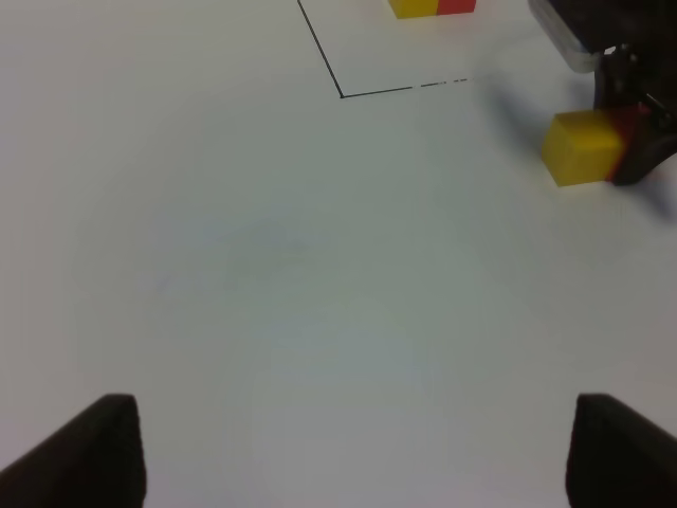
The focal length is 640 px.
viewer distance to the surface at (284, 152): 44.7 centimetres
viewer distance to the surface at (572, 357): 36.9 centimetres
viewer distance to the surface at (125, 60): 49.1 centimetres
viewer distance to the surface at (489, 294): 38.9 centimetres
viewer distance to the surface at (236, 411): 33.6 centimetres
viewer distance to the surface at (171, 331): 36.1 centimetres
